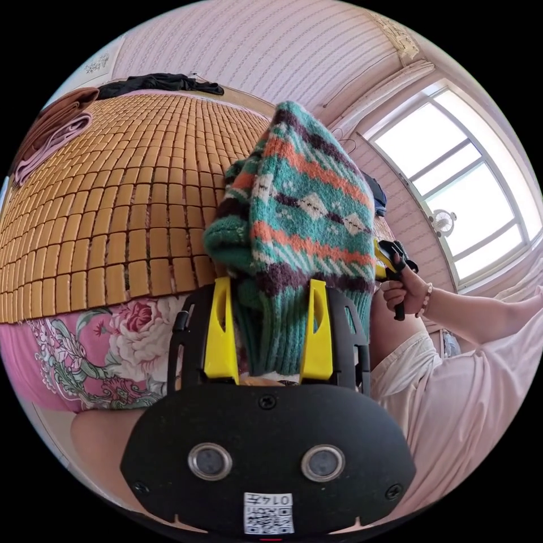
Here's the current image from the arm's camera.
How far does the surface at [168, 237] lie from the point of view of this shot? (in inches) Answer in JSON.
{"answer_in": 5.4}
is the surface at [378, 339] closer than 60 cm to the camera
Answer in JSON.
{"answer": true}
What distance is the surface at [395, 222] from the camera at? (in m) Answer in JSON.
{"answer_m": 1.185}
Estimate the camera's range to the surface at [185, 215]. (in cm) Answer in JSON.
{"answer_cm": 15.7}
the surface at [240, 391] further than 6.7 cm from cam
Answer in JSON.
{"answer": false}
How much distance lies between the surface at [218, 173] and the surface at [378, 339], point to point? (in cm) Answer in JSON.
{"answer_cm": 48.0}
